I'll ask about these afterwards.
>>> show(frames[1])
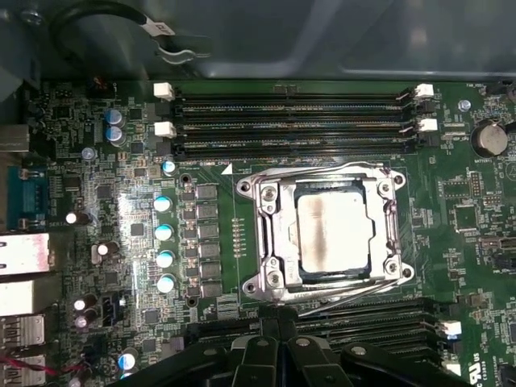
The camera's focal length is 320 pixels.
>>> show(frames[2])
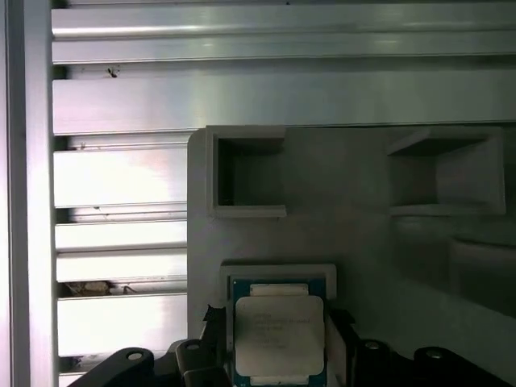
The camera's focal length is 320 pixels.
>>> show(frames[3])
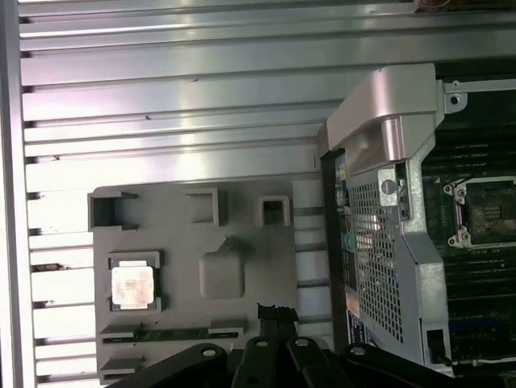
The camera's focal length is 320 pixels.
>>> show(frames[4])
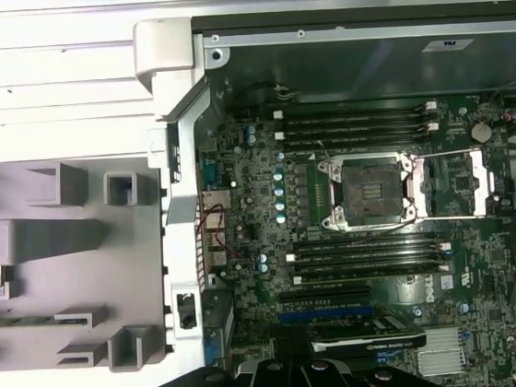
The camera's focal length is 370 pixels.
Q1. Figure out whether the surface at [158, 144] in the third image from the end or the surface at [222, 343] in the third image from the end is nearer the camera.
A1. The surface at [222, 343] in the third image from the end

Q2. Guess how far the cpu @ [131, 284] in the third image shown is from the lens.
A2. 328 millimeters

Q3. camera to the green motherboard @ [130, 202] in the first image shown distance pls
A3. 172 millimeters

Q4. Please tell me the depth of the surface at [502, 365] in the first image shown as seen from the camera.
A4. 197 millimeters

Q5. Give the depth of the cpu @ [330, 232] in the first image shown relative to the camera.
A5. 179 millimeters

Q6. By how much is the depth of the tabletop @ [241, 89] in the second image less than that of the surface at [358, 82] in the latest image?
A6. 142 millimeters

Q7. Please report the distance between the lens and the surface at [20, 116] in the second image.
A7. 174 millimeters

